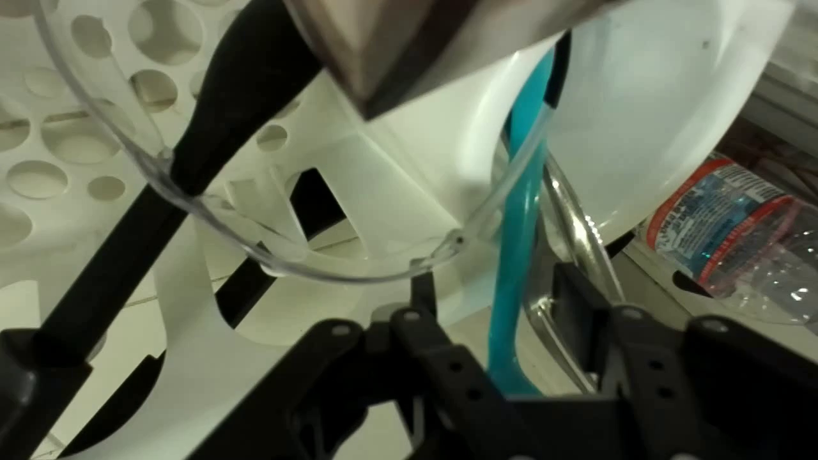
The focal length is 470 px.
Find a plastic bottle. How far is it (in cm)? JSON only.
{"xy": [731, 229], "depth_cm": 24.2}
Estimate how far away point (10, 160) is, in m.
0.168
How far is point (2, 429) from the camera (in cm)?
12.1
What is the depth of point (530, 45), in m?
0.085
